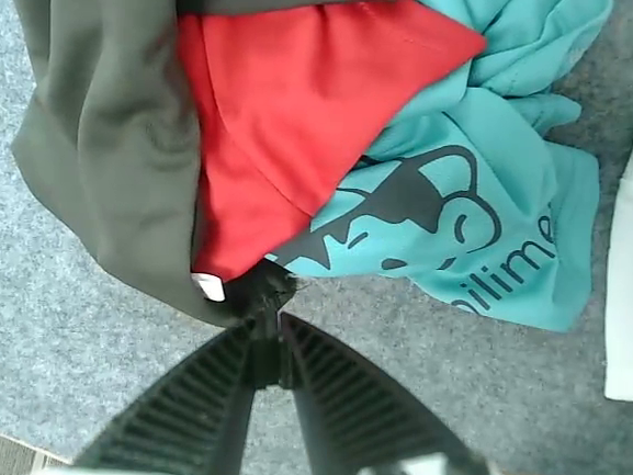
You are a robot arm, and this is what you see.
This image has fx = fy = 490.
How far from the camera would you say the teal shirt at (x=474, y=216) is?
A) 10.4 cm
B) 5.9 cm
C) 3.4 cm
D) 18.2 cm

D

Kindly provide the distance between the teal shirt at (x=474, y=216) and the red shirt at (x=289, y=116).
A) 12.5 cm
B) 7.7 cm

B

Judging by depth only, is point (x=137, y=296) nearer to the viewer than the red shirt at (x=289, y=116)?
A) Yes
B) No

B

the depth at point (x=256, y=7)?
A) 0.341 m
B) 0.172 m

B

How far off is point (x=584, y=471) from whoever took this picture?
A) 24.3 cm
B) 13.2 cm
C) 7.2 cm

A

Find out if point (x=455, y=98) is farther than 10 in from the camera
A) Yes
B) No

B

